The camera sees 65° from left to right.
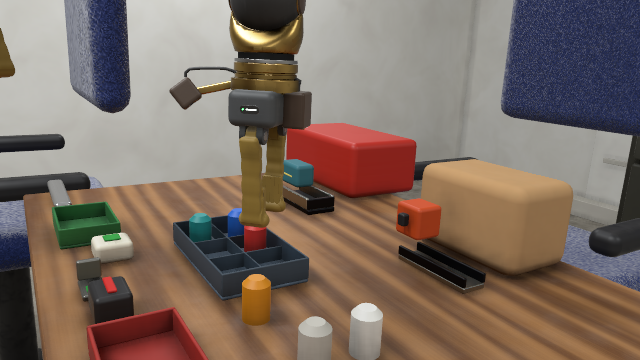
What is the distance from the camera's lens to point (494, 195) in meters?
0.696

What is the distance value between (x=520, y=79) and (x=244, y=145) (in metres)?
1.207

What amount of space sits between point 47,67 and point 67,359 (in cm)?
274.8

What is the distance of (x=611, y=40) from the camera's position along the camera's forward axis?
1.230 metres

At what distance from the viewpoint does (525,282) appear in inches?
27.21

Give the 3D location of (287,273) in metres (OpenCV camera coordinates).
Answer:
(-0.042, 0.120, 0.642)

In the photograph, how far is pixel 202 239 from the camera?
737mm

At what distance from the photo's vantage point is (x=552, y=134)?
3.827 meters

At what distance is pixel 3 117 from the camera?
2729 mm

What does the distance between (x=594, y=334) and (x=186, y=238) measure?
525 millimetres

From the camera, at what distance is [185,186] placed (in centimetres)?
110.2

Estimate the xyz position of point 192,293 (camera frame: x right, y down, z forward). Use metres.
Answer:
(-0.157, 0.140, 0.619)

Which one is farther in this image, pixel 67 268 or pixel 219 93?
pixel 219 93

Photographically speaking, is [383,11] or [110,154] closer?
[110,154]

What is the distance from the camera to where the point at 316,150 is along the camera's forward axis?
3.750 feet

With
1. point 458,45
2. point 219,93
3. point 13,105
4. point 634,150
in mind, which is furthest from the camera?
point 458,45

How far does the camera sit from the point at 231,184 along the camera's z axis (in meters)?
1.135

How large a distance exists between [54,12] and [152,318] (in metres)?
2.779

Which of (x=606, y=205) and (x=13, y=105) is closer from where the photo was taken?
(x=13, y=105)

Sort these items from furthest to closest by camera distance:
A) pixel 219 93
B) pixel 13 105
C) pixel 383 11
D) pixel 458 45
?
pixel 458 45, pixel 383 11, pixel 219 93, pixel 13 105

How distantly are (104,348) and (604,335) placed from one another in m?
0.534

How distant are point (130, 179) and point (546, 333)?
2973 millimetres

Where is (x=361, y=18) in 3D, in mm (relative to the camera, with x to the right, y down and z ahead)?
(311, -1211, 3769)
